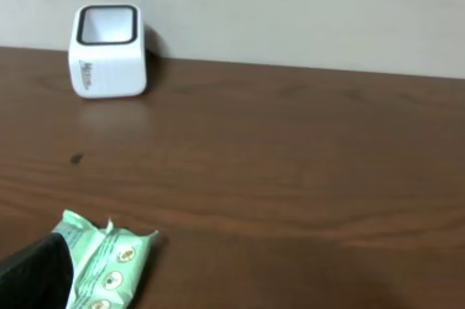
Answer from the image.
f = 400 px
forward distance from the gripper tips along the tool axis to the green packet (metres):
0.134
L/R of the green packet w.r.t. gripper:
left
